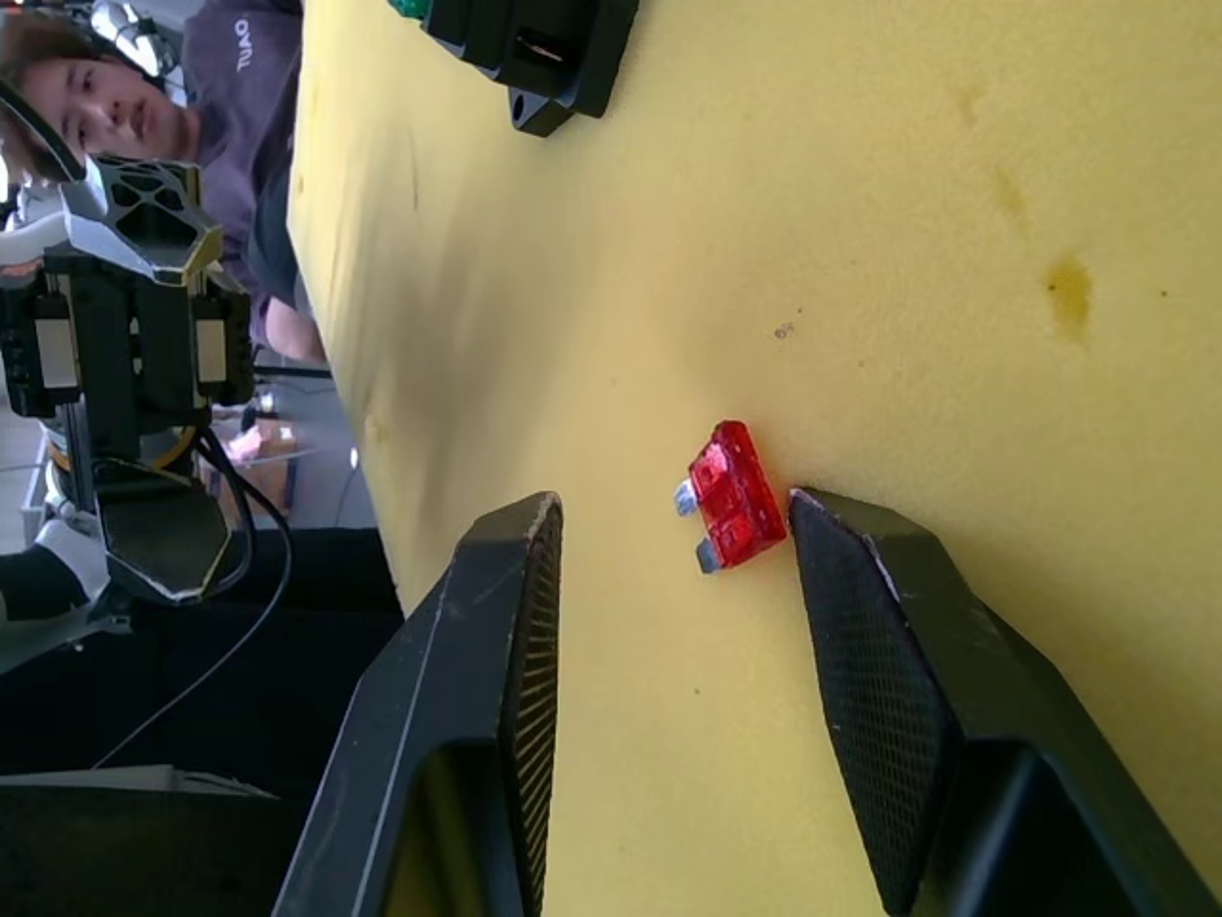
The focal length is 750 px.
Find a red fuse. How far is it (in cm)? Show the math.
Position in the image: (734, 491)
Edge pixels: (704, 447), (750, 558)
Apparent size = sqrt((750 - 704)**2 + (558 - 447)**2) = 120 px
True size ~ 1.8 cm
Distance = focal length * true size / apparent size = 750 * 1.8 / 120 = 11.2 cm
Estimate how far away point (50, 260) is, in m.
0.189
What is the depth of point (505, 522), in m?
0.089
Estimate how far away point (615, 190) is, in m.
0.146
